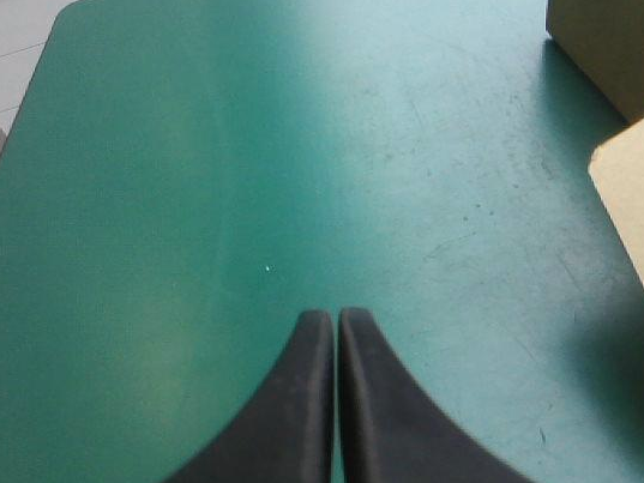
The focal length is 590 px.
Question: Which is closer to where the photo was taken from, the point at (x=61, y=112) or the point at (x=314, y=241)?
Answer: That would be the point at (x=314, y=241).

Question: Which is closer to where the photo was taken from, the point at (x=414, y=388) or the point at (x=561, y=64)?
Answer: That would be the point at (x=414, y=388).

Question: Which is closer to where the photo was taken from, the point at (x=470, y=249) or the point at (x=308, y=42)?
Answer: That would be the point at (x=470, y=249).

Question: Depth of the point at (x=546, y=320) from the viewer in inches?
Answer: Around 12.7 inches.

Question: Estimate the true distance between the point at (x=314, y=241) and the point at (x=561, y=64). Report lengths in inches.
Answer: I'd say 9.6 inches.

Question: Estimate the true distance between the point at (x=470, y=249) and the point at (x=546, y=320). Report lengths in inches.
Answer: Looks like 2.3 inches.

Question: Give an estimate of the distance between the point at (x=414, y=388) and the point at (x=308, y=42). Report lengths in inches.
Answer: That's roughly 18.7 inches.

